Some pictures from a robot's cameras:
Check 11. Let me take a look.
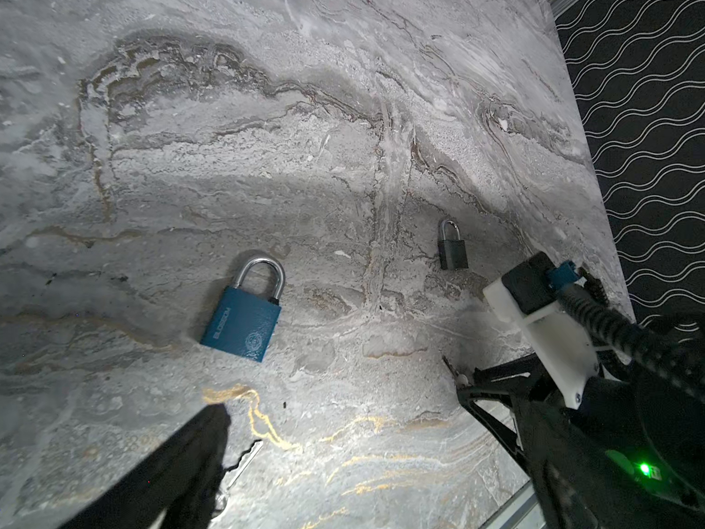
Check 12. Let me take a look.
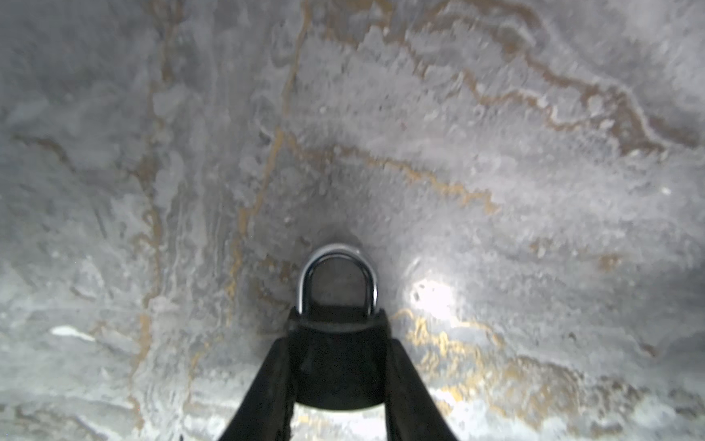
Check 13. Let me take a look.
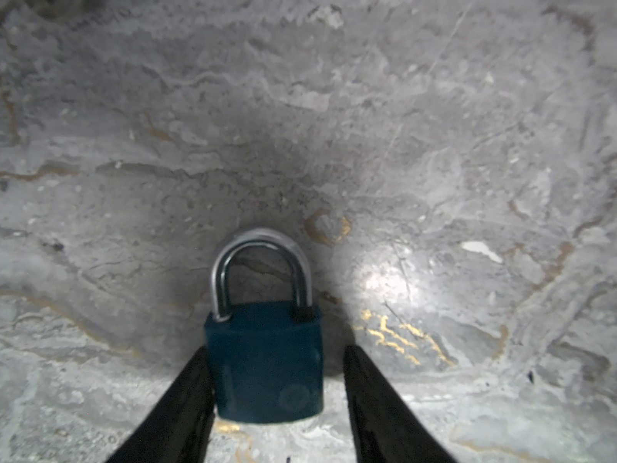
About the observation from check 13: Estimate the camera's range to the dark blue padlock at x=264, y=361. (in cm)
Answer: 8.0
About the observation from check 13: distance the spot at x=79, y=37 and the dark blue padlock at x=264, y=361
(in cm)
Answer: 10.0
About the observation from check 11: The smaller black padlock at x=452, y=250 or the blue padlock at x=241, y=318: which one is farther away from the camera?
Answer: smaller black padlock
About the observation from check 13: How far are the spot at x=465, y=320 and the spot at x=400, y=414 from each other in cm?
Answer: 4.7
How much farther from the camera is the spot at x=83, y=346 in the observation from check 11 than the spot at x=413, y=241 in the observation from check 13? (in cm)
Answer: 8.4
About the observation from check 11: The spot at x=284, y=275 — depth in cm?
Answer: 22.0
